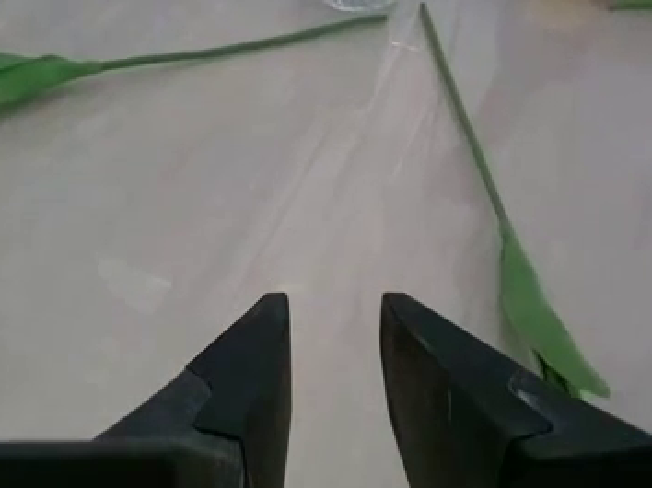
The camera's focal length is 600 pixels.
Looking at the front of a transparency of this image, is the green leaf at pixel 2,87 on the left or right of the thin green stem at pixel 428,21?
Left
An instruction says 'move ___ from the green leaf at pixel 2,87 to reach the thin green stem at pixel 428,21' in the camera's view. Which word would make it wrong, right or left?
Left
